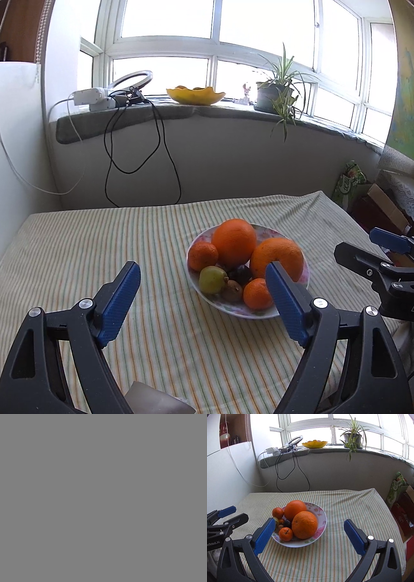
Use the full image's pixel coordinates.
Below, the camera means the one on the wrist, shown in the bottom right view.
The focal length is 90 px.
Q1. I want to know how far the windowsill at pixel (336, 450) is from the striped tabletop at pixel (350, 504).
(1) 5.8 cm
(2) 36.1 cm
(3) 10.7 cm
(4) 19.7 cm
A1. (2) 36.1 cm

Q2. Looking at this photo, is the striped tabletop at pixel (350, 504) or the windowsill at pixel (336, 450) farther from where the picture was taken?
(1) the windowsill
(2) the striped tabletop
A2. (1) the windowsill

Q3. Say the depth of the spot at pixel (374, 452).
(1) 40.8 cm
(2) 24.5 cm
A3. (1) 40.8 cm

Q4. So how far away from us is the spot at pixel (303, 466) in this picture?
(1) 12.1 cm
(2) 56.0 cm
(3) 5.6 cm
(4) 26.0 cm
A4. (2) 56.0 cm

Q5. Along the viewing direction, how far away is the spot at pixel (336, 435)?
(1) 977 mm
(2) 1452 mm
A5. (1) 977 mm

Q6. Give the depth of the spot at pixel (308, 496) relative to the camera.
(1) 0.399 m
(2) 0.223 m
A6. (1) 0.399 m

